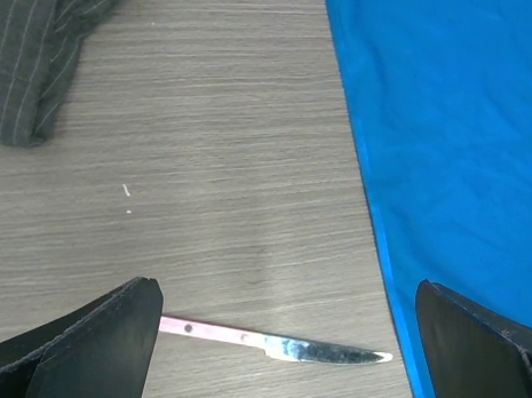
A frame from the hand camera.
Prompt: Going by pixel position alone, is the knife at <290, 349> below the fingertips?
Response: Yes.

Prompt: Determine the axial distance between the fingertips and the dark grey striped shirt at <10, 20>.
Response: 23.6 centimetres or so.

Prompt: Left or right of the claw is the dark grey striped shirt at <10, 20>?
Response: Left, as far as I can tell.

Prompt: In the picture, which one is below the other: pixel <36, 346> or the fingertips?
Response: In the picture, pixel <36, 346> is below the fingertips.

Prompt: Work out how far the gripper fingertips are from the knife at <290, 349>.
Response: I'd put it at 24.2 centimetres.

